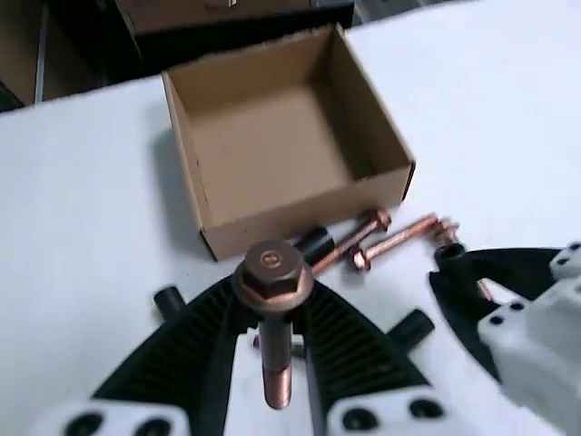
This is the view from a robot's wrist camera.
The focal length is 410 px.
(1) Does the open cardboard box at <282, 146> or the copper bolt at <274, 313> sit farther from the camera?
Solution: Probably the open cardboard box.
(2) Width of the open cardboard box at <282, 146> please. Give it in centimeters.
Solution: Around 15.9 centimeters across.
